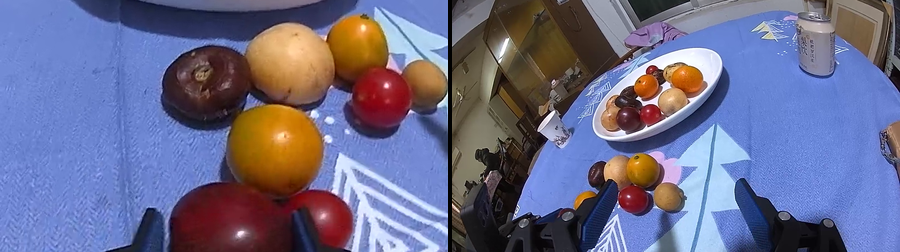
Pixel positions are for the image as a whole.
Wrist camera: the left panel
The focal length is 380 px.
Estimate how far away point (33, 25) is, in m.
0.227
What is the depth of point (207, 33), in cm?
22.9
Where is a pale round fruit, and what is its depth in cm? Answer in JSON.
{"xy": [288, 61], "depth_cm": 17.6}
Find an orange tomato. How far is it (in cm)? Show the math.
Position in the image: (274, 148)
Edges: (229, 131), (321, 165)
Size in the image = sqrt((321 - 229)^2 + (165 - 131)^2) = 98 px
Real size: about 3.6 cm
Depth = focal length * real size / size in the image = 380 * 3.6 / 98 = 14.0 cm
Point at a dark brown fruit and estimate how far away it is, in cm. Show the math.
Position in the image: (204, 82)
Edges: (162, 84), (250, 84)
Size in the image = 250 - 162 = 88 px
Real size: about 4.1 cm
Depth = focal length * real size / size in the image = 380 * 4.1 / 88 = 17.7 cm
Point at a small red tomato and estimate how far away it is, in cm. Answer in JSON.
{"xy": [329, 214], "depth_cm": 12.4}
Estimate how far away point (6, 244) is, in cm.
12.8
